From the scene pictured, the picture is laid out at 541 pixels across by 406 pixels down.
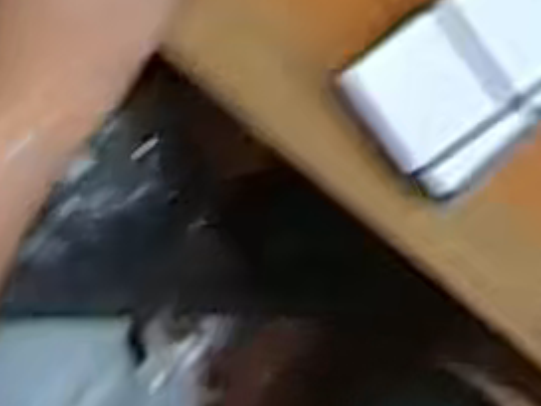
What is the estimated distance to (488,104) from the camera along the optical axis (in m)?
0.419

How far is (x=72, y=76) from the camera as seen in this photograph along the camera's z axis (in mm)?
421

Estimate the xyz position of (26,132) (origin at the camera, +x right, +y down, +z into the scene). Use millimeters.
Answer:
(-65, -19, 423)

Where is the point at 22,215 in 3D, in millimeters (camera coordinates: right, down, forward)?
(-69, 4, 440)

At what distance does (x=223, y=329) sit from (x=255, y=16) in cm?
93.6

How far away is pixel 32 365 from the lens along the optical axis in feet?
4.420

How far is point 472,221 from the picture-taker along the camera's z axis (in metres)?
0.459

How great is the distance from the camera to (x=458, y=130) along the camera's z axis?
422 millimetres

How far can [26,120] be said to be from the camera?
1.386ft

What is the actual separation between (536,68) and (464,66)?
0.020 meters

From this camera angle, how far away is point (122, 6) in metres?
0.414

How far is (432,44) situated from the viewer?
0.424m

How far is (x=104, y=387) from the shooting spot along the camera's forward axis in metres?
1.358

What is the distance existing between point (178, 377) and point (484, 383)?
2.852ft

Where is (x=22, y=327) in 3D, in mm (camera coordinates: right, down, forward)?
(-209, 106, 1335)
